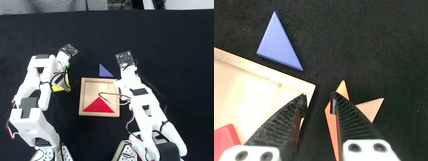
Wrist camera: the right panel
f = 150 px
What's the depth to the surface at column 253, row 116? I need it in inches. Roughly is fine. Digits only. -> 6
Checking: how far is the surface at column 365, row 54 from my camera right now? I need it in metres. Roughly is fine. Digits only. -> 0.16
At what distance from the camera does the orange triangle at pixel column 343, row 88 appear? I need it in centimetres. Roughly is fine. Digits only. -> 15
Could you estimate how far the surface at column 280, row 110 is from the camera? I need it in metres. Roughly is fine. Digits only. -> 0.11
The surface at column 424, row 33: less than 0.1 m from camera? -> no
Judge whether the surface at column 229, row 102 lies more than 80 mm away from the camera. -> yes
